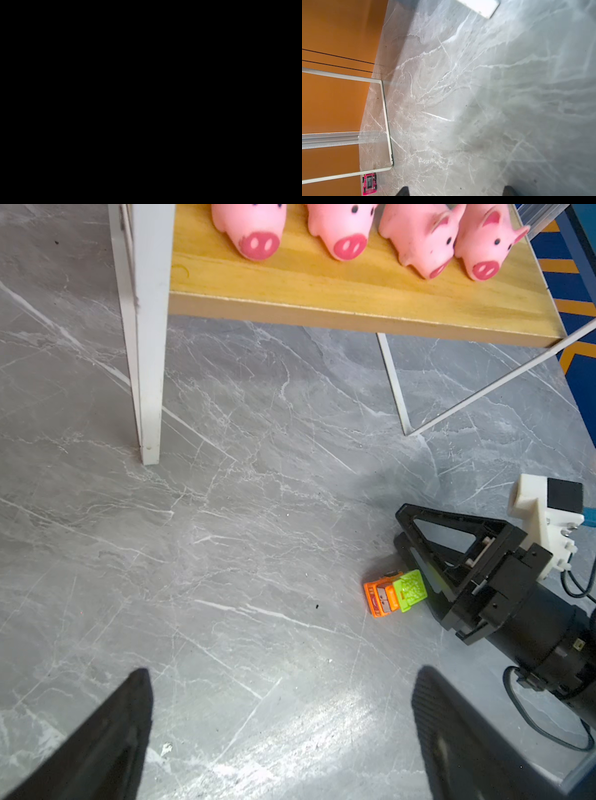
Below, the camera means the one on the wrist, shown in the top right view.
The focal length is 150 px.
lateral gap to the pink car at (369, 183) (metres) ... left: 0.213
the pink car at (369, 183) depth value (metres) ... 0.377
